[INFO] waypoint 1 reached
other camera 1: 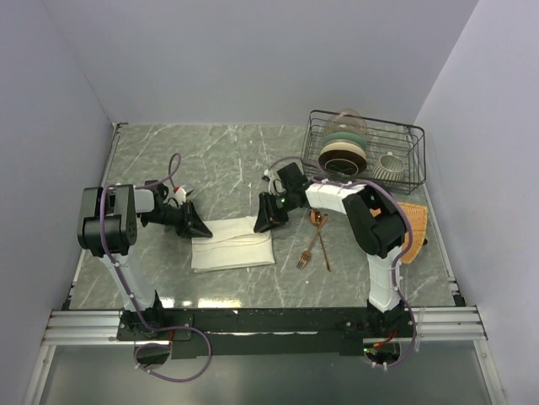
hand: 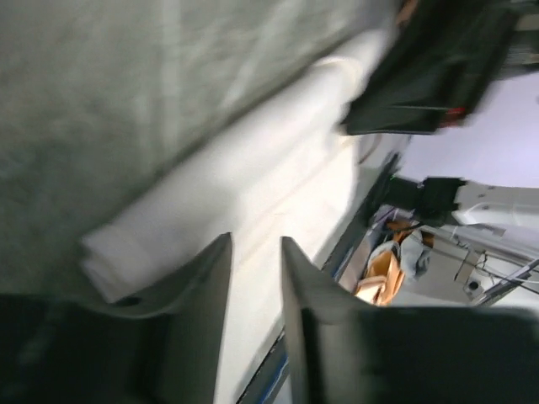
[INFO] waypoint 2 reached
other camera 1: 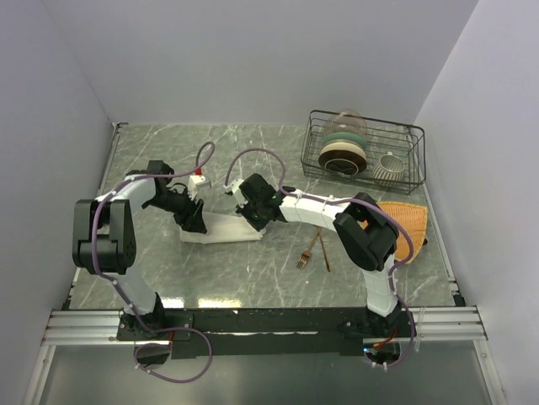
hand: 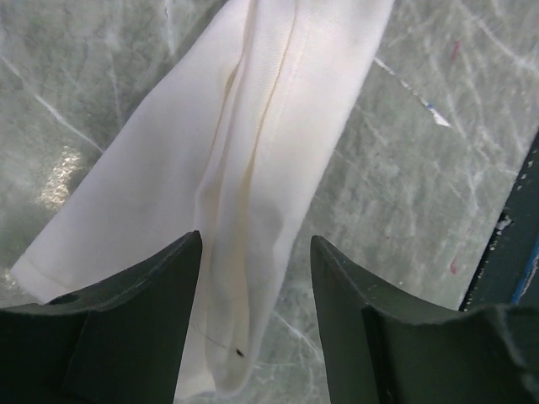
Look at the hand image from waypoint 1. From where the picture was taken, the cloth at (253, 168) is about 6 inches away.
